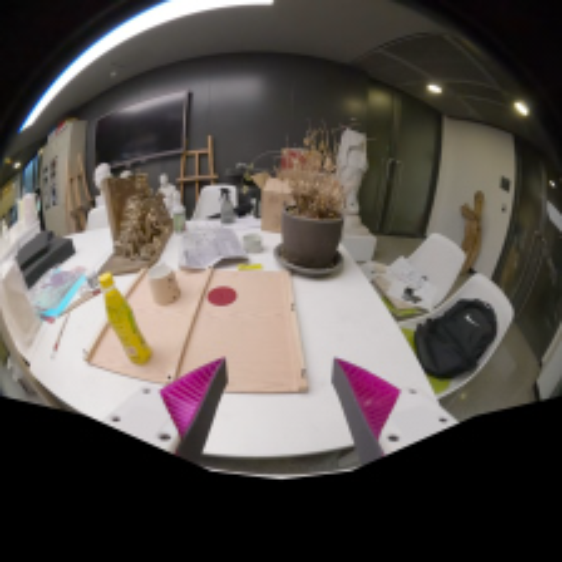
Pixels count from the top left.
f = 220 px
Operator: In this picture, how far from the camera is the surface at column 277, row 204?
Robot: 104.0 cm
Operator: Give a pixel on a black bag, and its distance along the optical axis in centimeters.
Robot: column 455, row 337, 71.2 cm
